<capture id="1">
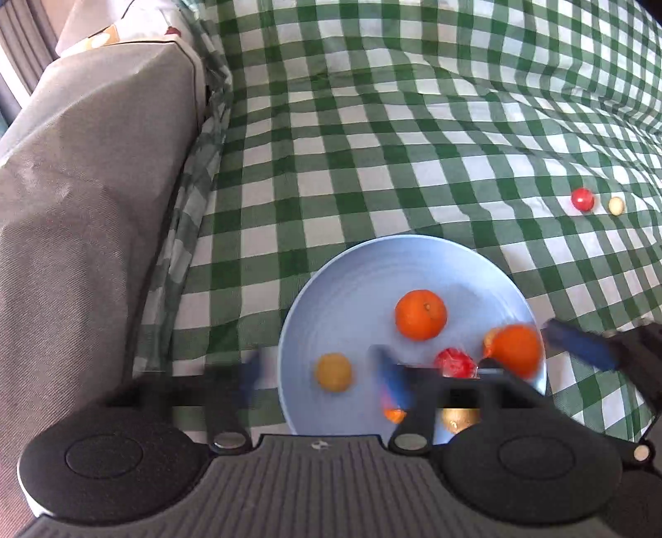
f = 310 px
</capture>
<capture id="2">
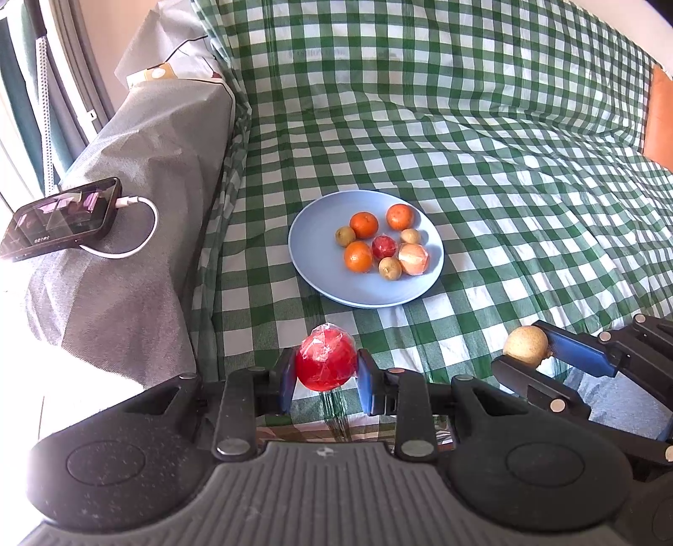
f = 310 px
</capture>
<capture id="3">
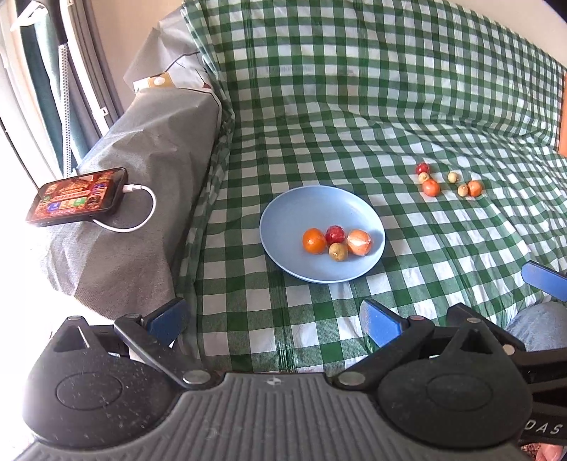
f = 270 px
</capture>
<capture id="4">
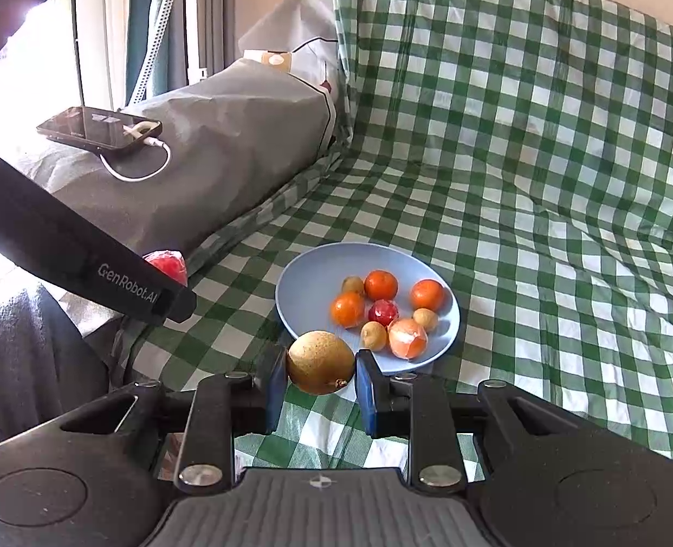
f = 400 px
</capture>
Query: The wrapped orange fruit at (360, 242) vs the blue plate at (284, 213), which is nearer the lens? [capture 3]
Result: Looks like the wrapped orange fruit.
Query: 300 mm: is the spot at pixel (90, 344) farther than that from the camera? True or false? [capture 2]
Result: false
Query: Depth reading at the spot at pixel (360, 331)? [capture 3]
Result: I'd estimate 321 mm.
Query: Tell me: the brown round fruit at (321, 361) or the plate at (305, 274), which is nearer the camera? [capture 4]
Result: Closer: the brown round fruit
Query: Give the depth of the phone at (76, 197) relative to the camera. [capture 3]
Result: 256 mm.
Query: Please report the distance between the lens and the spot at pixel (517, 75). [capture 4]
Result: Estimated at 621 mm.
